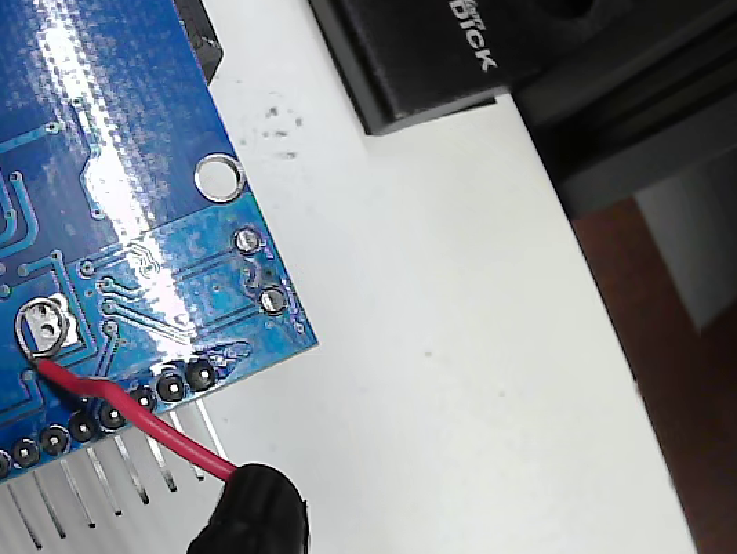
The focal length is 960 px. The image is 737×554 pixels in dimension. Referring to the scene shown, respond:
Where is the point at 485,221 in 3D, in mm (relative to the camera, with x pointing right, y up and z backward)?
(31, 15, -257)

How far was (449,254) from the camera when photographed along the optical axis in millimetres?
252

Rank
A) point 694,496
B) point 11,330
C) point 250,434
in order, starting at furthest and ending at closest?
1. point 694,496
2. point 250,434
3. point 11,330

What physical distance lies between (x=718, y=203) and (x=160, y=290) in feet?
1.801

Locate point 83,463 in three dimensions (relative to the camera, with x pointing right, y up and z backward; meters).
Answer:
(-0.067, -0.044, -0.210)

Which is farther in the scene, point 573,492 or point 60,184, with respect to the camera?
point 573,492

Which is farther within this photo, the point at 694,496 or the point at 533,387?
the point at 694,496

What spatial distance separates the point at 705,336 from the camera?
59.5 centimetres

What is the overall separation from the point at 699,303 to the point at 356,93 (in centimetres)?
42.1

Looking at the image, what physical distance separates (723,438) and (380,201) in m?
0.433

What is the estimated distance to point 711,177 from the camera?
0.622 m

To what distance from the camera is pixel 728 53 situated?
0.199 m

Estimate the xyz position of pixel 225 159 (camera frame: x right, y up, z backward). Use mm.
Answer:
(-24, 19, -155)

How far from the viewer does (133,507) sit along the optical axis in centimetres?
21.3

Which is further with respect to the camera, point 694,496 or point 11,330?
point 694,496

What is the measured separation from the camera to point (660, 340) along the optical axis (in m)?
0.580

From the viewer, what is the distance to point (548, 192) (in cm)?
26.5

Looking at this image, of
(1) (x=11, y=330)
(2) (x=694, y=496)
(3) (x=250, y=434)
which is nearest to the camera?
(1) (x=11, y=330)

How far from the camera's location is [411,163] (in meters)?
0.252

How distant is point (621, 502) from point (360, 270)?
0.101 metres

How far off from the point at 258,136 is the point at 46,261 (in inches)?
4.12

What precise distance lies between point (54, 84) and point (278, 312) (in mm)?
54

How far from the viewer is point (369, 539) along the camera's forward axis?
0.759 feet
